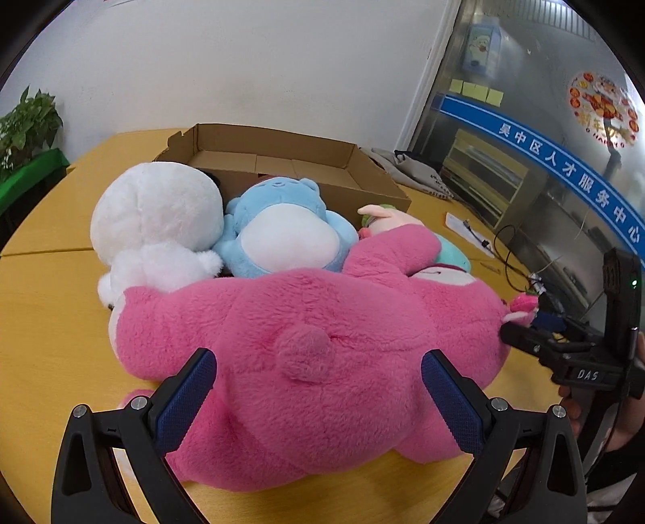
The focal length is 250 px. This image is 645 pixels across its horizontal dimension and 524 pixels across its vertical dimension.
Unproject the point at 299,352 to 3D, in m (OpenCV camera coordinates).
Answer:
(-0.009, 0.037, 0.118)

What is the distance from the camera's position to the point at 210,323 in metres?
0.145

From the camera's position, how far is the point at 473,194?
2.776 feet

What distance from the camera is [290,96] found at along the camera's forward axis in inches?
31.75

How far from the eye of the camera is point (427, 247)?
248 millimetres

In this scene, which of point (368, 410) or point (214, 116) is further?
point (214, 116)

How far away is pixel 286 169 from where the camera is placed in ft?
1.873

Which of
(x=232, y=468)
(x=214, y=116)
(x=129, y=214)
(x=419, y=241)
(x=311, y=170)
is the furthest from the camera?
(x=214, y=116)

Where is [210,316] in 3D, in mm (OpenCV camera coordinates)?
(-68, 25, 146)

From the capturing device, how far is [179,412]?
68 millimetres

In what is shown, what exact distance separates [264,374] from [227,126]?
25.14 inches

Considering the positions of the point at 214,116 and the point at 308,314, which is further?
the point at 214,116

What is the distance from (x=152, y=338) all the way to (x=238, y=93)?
99.7 cm

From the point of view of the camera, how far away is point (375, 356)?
0.435 feet

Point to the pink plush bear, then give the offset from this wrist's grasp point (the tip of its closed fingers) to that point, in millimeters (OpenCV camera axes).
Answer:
[323, 335], offset (3, -6, -6)

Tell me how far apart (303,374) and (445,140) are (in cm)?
124.7

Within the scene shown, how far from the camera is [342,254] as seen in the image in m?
0.251

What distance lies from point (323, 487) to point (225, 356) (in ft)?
0.462

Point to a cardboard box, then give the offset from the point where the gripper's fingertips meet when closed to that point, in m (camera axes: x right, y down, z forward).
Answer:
(323, 171), offset (0.016, -0.317, 0.489)
